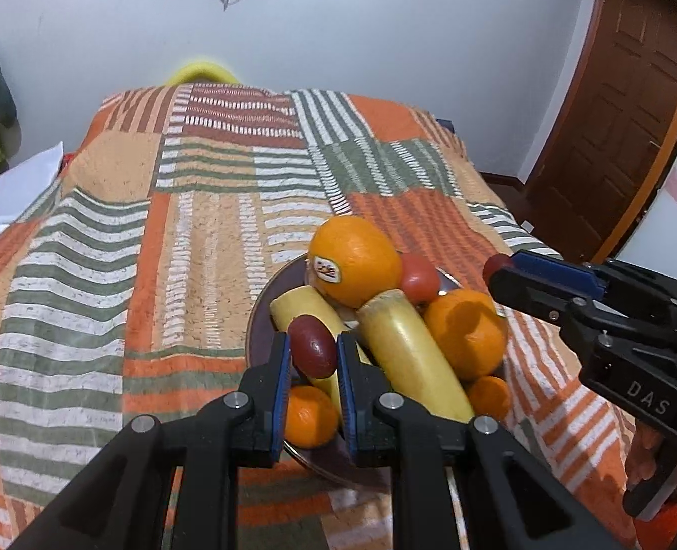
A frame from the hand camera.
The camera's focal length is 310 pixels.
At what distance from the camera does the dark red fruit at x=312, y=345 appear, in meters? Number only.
0.119

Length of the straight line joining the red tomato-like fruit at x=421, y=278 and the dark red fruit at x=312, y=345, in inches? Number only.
4.9

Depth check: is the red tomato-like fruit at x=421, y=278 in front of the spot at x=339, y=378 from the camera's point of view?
no

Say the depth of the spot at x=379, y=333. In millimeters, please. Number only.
174

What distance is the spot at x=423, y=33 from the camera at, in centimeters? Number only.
103.0

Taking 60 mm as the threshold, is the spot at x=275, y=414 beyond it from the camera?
yes

